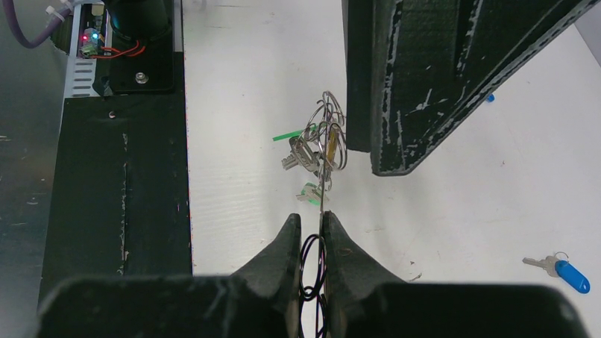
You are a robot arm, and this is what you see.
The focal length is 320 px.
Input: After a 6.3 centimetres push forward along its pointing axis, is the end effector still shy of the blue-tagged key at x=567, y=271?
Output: yes
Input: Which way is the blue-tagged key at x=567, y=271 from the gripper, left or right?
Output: right
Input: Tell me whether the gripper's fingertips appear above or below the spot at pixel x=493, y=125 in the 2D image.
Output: below
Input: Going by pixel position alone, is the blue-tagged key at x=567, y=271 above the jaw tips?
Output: no
